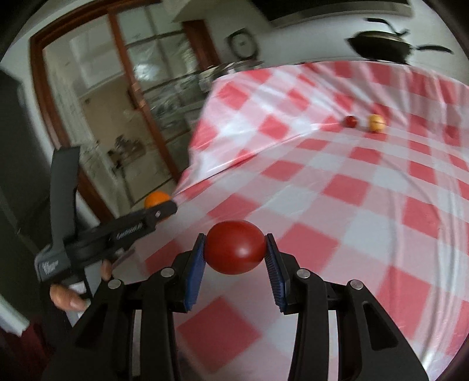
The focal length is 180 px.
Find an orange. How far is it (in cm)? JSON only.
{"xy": [157, 197], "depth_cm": 21.7}
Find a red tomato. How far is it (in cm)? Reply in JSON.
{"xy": [235, 245], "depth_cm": 10.1}
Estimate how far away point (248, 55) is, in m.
1.008
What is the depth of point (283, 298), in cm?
6.6
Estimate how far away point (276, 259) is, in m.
0.088
